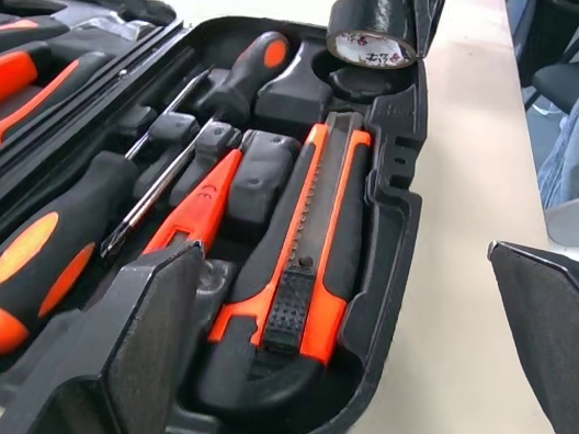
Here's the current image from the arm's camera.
Q1. From the camera, how far is the utility knife at 308,243 in cm?
A1. 15.3

Q2. Are the camera and the spot at 219,124 separated by more than 8 cm? Reply YES or NO.
A2. YES

Q3. the spot at 535,228 vs the spot at 29,321, which is further away
A3. spot at 535,228

